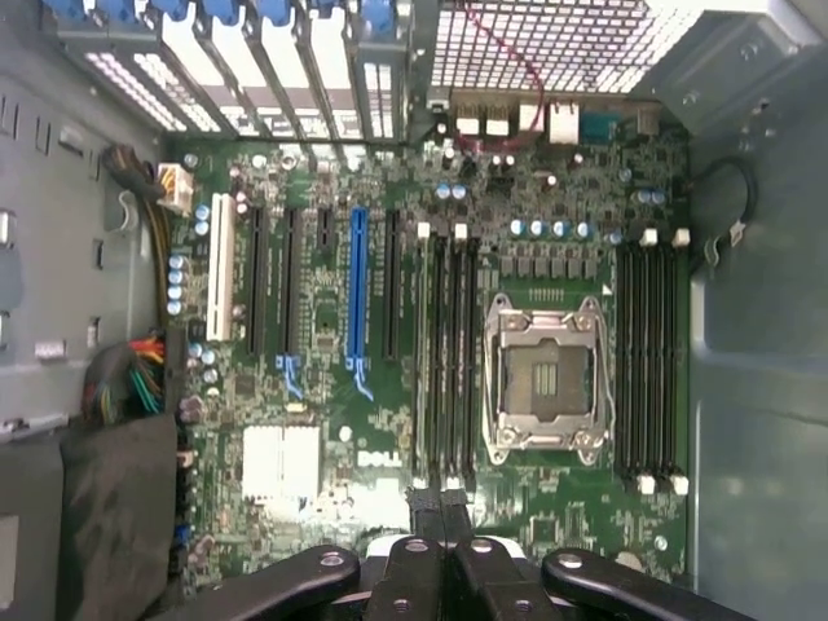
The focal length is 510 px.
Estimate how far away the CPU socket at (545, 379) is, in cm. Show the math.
True span ≈ 8.4 cm
Opposite edges: (545, 311), (545, 449)
Span in the image = 449 - 311 = 138 px
Depth = focal length × true span / span in the image = 510 × 8.4 / 138 = 31.0 cm
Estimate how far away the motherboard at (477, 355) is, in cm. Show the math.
True span ≈ 30.5 cm
Opposite edges: (187, 361), (685, 351)
Span in the image = √((685 - 187)² + (361 - 351)²) = 498 px
Depth = focal length × true span / span in the image = 510 × 30.5 / 498 = 31.2 cm
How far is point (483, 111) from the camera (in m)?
0.31
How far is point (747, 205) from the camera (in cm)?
26.8
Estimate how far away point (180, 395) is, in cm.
30.3
